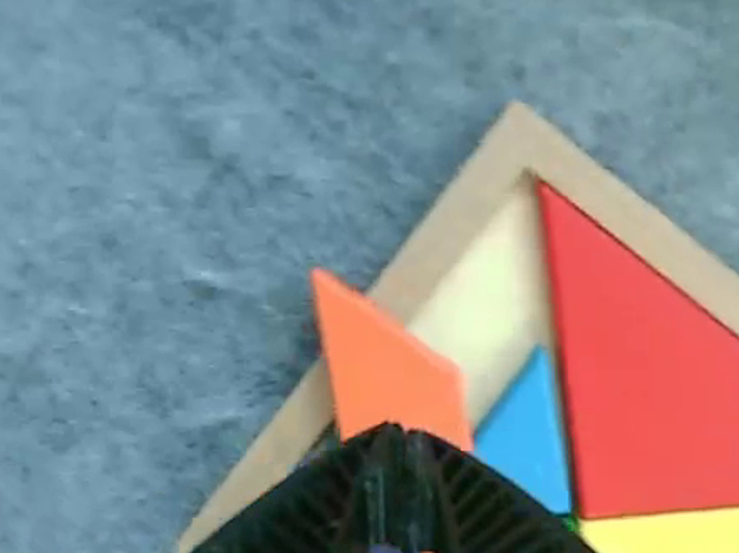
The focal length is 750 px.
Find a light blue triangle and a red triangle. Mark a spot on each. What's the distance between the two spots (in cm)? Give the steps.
Light blue triangle: pixel (521, 444), depth ≈ 15.5 cm
Red triangle: pixel (686, 421), depth ≈ 15.4 cm
Difference in the image plane ≈ 3.4 cm
Depth difference = 15.5 − 15.4 = 0.1 cm
Straight-line distance = √(difference in the image plane² + depth difference²) = √(3.4² + 0.1²) = 3.4 cm
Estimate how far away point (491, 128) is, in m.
0.160
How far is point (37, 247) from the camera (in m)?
0.165
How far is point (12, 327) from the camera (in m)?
0.167
